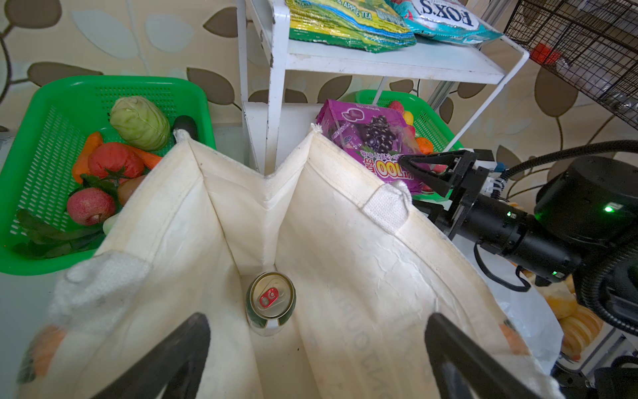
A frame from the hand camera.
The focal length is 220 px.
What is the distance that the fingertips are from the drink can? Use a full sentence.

The drink can lies roughly 8.0 in from the fingertips.

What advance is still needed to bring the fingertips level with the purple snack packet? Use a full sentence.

Depth-wise, along the approach, the purple snack packet lies in front of the fingers by 11.2 in.

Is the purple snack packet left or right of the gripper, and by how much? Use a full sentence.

Lining my fingers up with the purple snack packet takes a sideways move of 3.2 in to the right.

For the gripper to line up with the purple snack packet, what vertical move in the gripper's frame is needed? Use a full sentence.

Seen from the wrist camera, the purple snack packet sits off the gripper axis vertically, at 0.9 in up.

